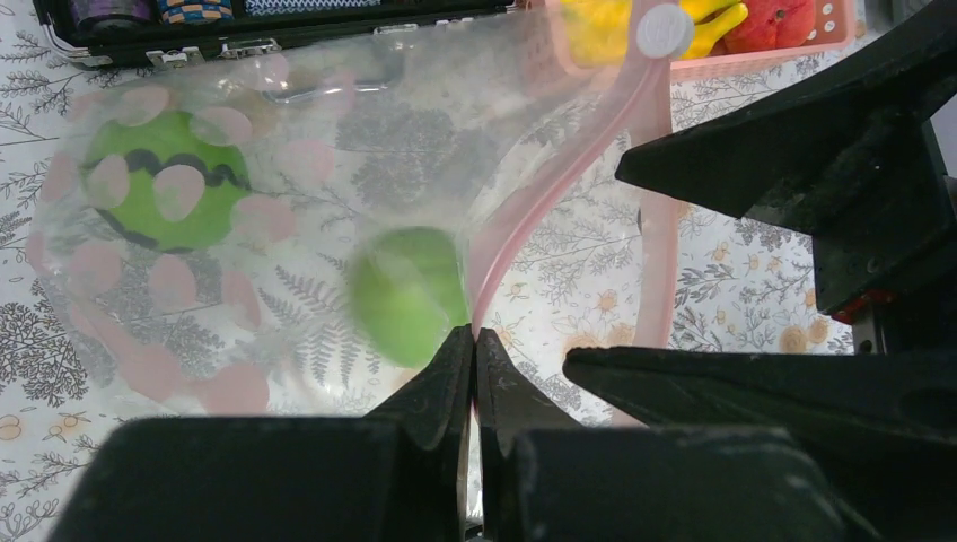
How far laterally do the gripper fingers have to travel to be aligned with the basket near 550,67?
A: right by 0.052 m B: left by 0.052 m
A: right by 0.052 m
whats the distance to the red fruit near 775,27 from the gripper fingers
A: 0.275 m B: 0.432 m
B: 0.432 m
